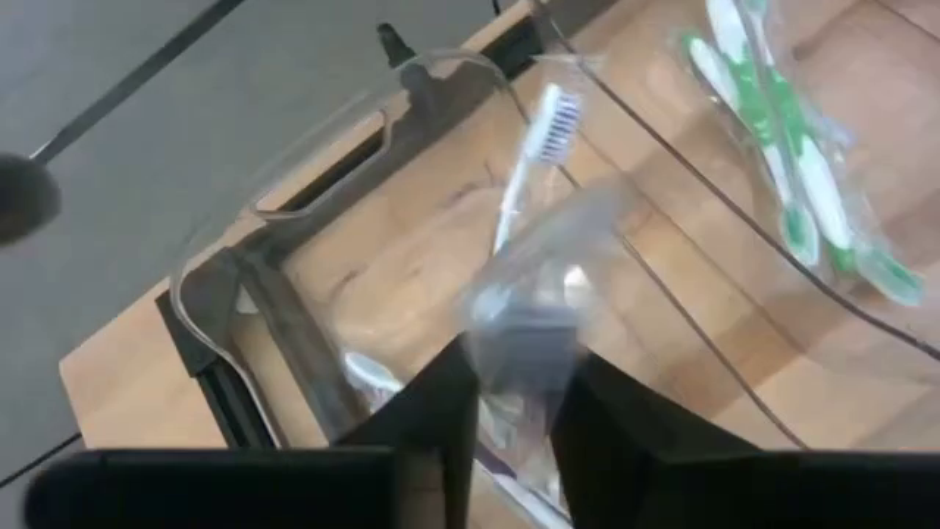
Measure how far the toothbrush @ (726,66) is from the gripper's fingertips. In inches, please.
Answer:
Around 9.7 in to the toothbrush @ (726,66).
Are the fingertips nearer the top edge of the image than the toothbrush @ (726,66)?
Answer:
No.
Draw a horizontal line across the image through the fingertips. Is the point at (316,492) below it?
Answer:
Yes.
